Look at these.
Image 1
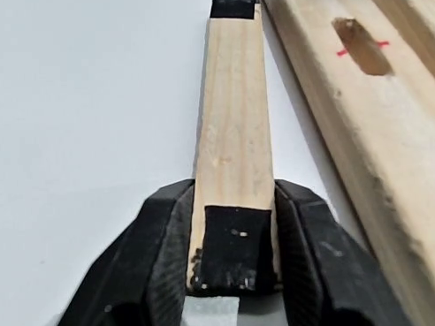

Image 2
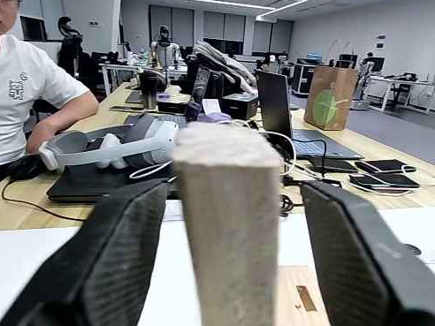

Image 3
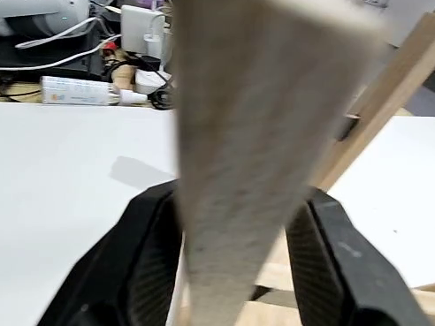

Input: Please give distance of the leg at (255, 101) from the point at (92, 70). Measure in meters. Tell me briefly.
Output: They're about 0.553 metres apart.
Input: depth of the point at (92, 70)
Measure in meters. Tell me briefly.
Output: Depth: 0.520 metres.
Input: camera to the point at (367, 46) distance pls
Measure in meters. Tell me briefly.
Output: 0.038 metres or so.
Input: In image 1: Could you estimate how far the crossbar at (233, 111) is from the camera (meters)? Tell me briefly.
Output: The crossbar at (233, 111) sits about 0.113 metres away.
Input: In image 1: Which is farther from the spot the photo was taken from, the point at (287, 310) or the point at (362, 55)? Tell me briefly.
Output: The point at (362, 55) is further.
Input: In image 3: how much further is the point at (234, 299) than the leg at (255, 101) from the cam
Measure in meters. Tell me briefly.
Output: Something like 0.050 metres.
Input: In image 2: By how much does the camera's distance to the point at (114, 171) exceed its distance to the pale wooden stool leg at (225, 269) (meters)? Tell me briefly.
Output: Estimated 0.546 metres.
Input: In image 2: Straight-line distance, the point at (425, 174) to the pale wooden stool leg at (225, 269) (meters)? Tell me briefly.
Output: Looks like 0.918 metres.
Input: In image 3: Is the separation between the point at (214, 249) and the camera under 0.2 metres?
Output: yes
